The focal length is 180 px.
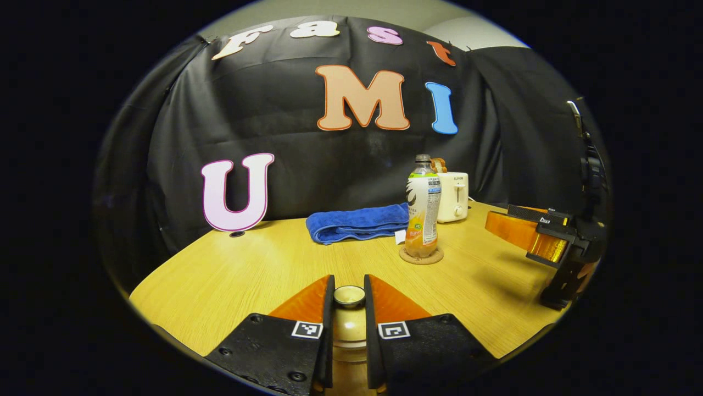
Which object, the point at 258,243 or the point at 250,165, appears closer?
the point at 258,243

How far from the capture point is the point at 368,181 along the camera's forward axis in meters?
0.640

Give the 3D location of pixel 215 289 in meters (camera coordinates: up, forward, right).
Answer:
(-0.160, 0.186, -0.219)

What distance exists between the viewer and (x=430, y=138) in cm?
61.4

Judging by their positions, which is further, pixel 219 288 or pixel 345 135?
pixel 345 135

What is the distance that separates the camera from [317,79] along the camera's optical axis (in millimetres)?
494

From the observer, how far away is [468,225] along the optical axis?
1.357 ft

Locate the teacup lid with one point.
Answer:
(350, 296)

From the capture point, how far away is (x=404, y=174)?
2.109 ft

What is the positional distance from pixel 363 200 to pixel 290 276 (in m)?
0.449

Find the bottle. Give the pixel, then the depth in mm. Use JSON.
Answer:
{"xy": [423, 212], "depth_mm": 255}

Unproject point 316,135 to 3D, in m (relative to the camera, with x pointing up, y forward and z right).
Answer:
(0.259, 0.559, -0.119)

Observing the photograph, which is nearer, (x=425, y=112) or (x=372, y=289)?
(x=372, y=289)

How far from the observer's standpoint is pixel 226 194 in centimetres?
53.3

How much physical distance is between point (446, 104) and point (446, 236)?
0.640m

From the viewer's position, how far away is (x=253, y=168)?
1.777 ft

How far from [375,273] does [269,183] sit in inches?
19.53

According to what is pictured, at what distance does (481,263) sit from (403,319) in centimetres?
24.6

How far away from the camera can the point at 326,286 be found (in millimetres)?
134
